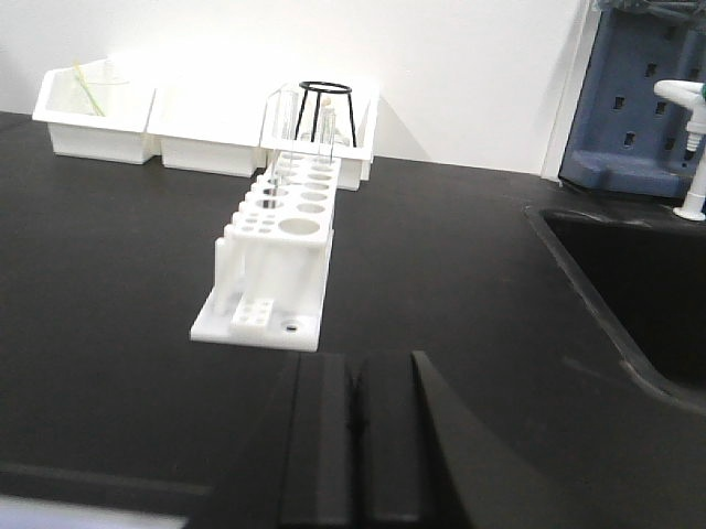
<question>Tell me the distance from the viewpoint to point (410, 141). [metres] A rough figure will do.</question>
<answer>Looks like 0.98 m.</answer>
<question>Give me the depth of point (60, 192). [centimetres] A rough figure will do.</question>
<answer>67 cm, roughly.</answer>
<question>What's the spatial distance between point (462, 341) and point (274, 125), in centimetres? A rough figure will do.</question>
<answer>Roughly 45 cm.</answer>
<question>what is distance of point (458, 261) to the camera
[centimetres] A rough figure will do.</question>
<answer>That's 61 cm.</answer>
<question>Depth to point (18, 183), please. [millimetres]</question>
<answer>I'd say 684 mm.</answer>
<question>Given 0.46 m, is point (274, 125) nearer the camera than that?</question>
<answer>Nope.</answer>
